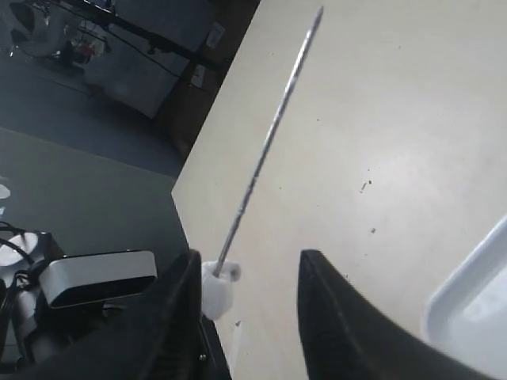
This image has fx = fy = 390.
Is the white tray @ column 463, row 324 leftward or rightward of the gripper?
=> Right, I think.
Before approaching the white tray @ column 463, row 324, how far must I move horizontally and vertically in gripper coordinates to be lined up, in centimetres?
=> Move the gripper 15cm right and 12cm down.
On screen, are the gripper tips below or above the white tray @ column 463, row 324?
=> In the camera image, the gripper tips are above the white tray @ column 463, row 324.
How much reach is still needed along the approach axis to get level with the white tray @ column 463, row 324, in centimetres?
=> The white tray @ column 463, row 324 is 12cm ahead.
